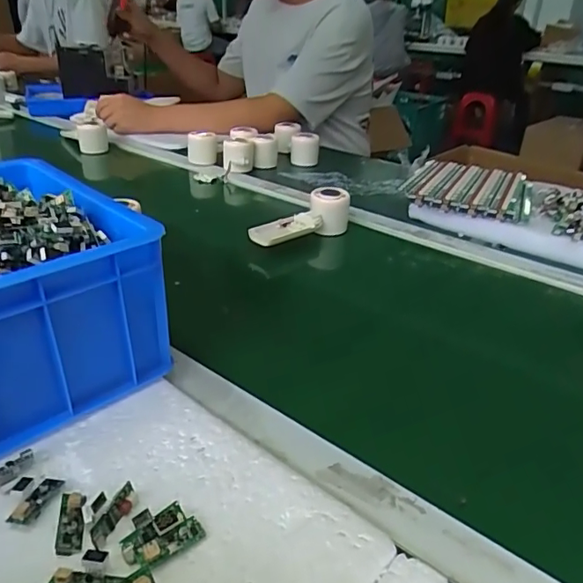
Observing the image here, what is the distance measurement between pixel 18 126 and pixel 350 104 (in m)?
0.810

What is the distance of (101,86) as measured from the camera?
1.354m

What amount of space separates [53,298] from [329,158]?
0.827m

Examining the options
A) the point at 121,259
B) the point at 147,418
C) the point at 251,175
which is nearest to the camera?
the point at 121,259

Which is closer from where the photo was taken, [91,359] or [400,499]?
[400,499]

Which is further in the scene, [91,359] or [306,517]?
[91,359]

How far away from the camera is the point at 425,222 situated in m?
0.771

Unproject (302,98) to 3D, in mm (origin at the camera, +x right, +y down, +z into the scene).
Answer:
(25, -447, 1202)

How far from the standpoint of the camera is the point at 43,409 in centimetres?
37.4

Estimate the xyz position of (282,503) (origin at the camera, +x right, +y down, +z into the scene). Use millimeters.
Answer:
(-6, 133, 327)

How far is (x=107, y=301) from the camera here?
372 millimetres

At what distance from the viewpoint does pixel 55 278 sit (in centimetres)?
32.5

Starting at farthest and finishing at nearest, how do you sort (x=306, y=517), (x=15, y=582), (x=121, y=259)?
(x=121, y=259) → (x=306, y=517) → (x=15, y=582)

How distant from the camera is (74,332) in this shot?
0.364 m

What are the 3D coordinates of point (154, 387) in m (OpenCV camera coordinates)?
(-0.110, 0.077, 0.419)

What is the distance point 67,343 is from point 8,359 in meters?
0.037

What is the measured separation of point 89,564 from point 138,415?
126 millimetres

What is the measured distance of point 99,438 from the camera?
373 millimetres

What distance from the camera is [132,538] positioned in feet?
0.963

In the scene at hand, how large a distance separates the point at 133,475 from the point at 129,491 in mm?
21

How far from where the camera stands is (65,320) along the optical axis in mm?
352

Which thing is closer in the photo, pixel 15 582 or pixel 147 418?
pixel 15 582

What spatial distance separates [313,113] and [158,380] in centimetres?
97.5
